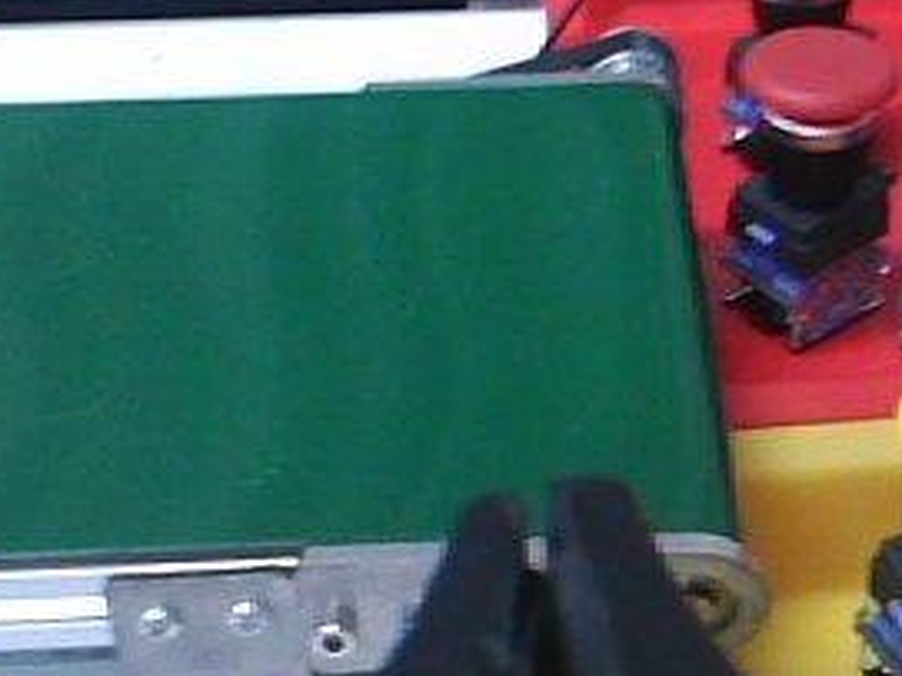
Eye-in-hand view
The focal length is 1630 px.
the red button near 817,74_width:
3.7 cm
